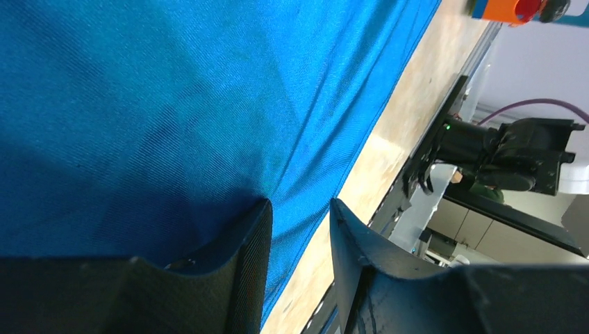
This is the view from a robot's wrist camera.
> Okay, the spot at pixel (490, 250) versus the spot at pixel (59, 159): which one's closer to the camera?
spot at pixel (59, 159)
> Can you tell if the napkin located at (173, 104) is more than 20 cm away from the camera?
no
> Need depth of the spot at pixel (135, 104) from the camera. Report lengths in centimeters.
8.4
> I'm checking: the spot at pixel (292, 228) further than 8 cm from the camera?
yes
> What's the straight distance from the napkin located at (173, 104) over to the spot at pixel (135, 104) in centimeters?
1.2
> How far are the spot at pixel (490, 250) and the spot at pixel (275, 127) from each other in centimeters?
527.2
